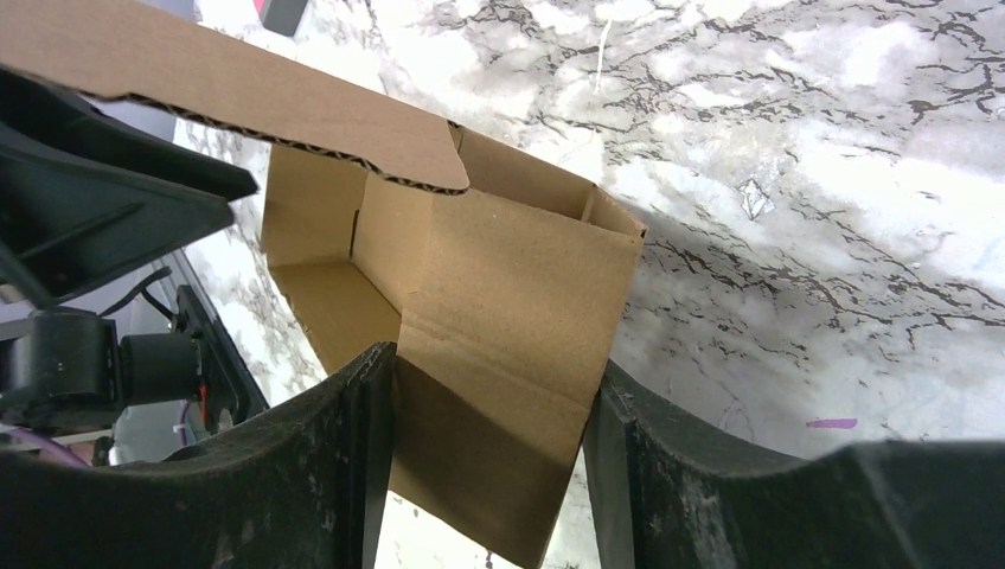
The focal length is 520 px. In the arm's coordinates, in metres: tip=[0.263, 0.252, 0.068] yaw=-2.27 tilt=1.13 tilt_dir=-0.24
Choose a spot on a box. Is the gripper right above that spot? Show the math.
Box: at (445, 248)
Where the gripper would land: (595, 346)
Offset right in the image ≈ 0.018 m (measured in the arm's xy plane; from this camera angle, the point appears left of the landing spot)
Offset up in the image ≈ 0.025 m
Image right, in the arm's axes = (cos(yaw), sin(yaw)) = (cos(-2.27), sin(-2.27)) = (-0.644, -0.765)
Image up, in the arm's axes = (-sin(yaw), cos(yaw)) = (0.765, -0.644)
Move = offset right × image right + offset up × image up = 0.018 × (-0.644, -0.765) + 0.025 × (0.765, -0.644) = (0.008, -0.030) m
Target = tip + move = (0.263, 0.252) + (0.008, -0.030) = (0.271, 0.222) m
Distance to move = √(0.008² + (-0.030)²) = 0.031 m
Lined up (within 0.02 m)? 0.031 ≥ 0.02, so no
